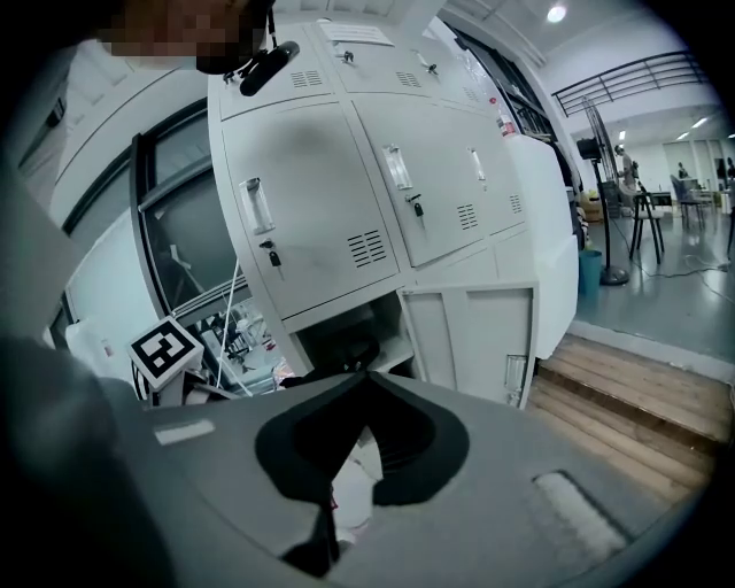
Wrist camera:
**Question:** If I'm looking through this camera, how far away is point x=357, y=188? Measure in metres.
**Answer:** 0.310

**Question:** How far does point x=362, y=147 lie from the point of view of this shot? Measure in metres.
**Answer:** 0.298

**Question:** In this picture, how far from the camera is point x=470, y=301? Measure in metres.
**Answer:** 0.272

